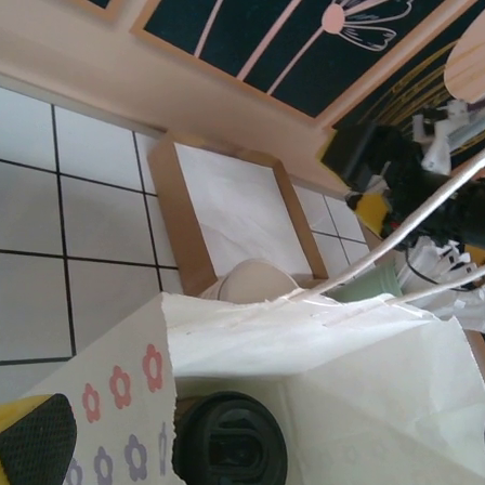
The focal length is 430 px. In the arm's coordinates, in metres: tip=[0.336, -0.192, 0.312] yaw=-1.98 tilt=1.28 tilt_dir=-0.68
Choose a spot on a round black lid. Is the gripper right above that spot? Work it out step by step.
Round black lid: pixel (231, 454)
Spot straight below the gripper: (150, 468)
Error right in the picture: about 0.119 m
Error up in the picture: about 0.055 m
Picture right, in the arm's axes = (cos(yaw), sin(yaw)) = (cos(-1.98), sin(-1.98)) = (-0.398, -0.917)
Picture up, in the arm's axes = (-sin(yaw), cos(yaw)) = (0.917, -0.398)
Move = error right * picture right + error up * picture up = 0.119 * (-0.398, -0.917) + 0.055 * (0.917, -0.398) = (0.003, -0.131) m
Goal = tip + move = (0.336, -0.192) + (0.003, -0.131) = (0.339, -0.323) m
Distance to move = sqrt(0.003^2 + (-0.131)^2) = 0.131 m
Lined up (within 0.02 m)? 0.131 >= 0.02, so no
